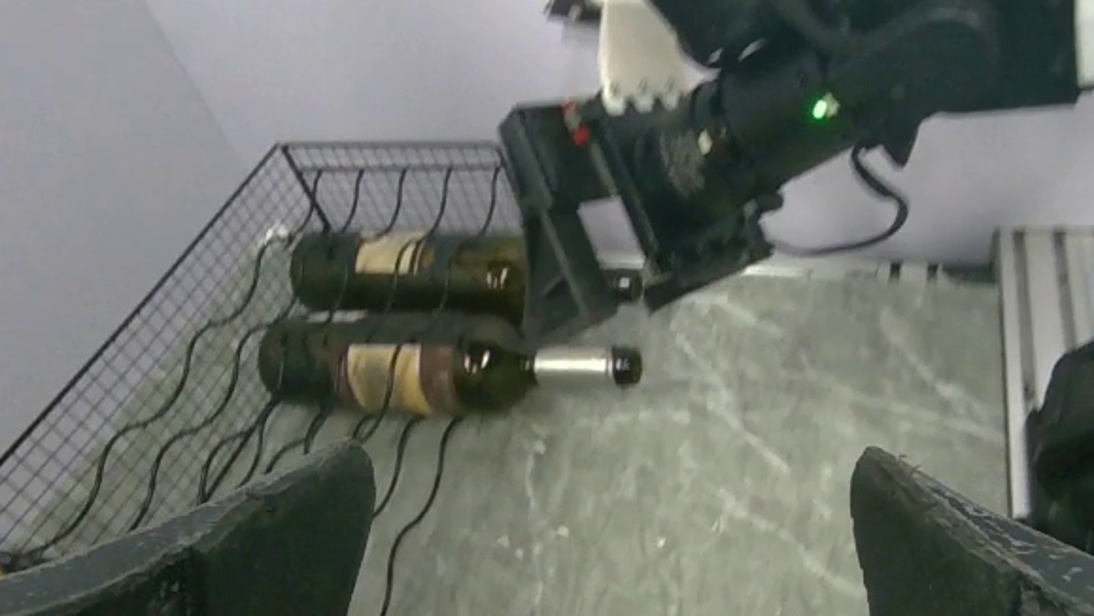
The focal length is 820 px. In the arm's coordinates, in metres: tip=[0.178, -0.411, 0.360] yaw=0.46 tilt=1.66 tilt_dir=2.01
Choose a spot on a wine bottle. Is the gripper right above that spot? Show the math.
Wine bottle: pixel (446, 365)
Going straight down, the gripper lands: below the picture
Gap right in the picture: about -0.175 m
Gap up in the picture: about 0.301 m
Picture right, in the arm's axes = (cos(yaw), sin(yaw)) = (cos(0.46), sin(0.46)) = (0.896, 0.444)
Picture up, in the arm's axes = (-sin(yaw), cos(yaw)) = (-0.444, 0.896)
Move = gap right * picture right + gap up * picture up = -0.175 * (0.896, 0.444) + 0.301 * (-0.444, 0.896) = (-0.290, 0.192) m
Target = tip + move = (0.178, -0.411) + (-0.290, 0.192) = (-0.112, -0.219) m
Length of the move = sqrt((-0.290)^2 + 0.192^2) = 0.348 m
Lined up (within 0.02 m)? 0.348 >= 0.02, so no
